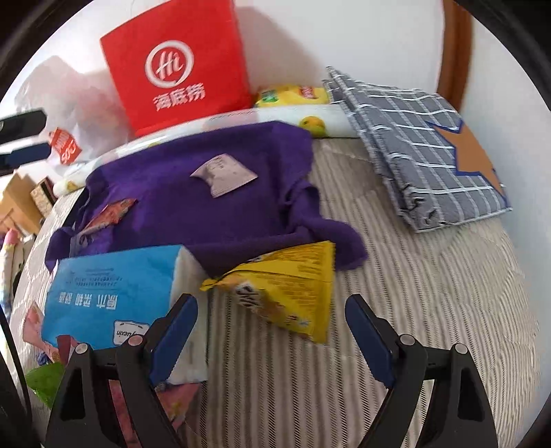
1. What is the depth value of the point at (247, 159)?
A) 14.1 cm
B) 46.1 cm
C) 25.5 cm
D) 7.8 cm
C)
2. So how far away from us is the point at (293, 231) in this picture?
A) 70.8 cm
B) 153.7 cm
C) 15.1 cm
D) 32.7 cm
C)
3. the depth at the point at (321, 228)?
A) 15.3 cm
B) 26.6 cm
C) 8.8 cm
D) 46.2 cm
A)
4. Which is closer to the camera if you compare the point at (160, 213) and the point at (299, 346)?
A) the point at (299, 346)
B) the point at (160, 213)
A)
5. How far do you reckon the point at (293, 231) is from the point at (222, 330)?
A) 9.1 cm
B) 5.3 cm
A)
